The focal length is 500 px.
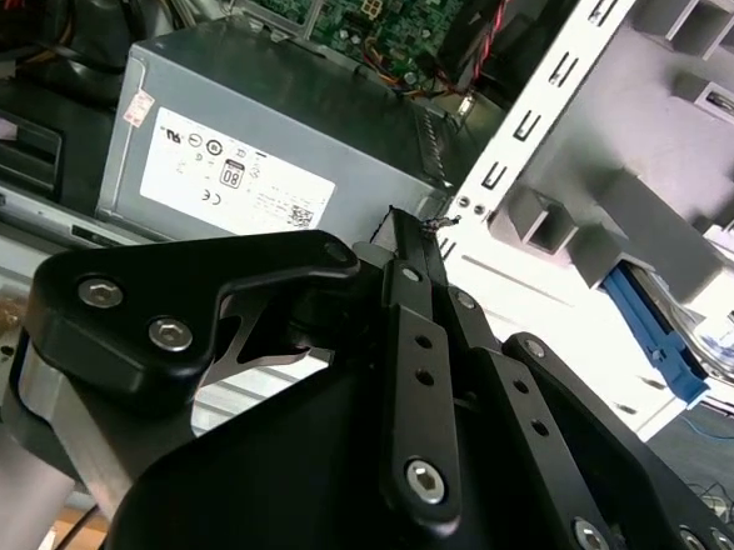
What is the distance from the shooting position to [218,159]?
20.9 cm

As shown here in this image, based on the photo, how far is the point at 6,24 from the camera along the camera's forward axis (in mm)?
280

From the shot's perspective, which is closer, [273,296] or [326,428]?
[326,428]

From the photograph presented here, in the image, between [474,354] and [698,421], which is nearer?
[474,354]

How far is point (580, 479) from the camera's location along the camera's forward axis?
7.5 centimetres

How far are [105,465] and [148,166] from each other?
0.171 meters

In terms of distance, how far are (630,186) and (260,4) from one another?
27.6 cm

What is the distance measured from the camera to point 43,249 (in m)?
0.220

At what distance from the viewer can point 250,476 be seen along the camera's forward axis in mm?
63

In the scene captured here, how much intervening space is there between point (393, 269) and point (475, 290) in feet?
1.045

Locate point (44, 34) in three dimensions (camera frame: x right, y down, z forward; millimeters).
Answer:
(-205, -153, 310)

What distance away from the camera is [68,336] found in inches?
2.72

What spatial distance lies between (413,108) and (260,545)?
0.990 feet

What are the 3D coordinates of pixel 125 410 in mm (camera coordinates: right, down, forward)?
(-35, 20, 72)

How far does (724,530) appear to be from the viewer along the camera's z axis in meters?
0.083

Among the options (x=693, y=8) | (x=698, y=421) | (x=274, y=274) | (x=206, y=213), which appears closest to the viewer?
(x=274, y=274)

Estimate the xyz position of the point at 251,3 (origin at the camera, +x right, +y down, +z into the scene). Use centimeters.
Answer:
(-6.9, -16.4, 29.4)

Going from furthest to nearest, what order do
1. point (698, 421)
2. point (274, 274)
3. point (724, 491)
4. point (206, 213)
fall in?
point (724, 491) → point (698, 421) → point (206, 213) → point (274, 274)

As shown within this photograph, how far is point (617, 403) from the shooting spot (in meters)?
0.495

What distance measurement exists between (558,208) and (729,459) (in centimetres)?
195.0

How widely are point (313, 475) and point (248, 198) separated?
0.169m

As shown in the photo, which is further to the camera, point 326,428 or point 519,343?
point 519,343

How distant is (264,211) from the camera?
221 mm
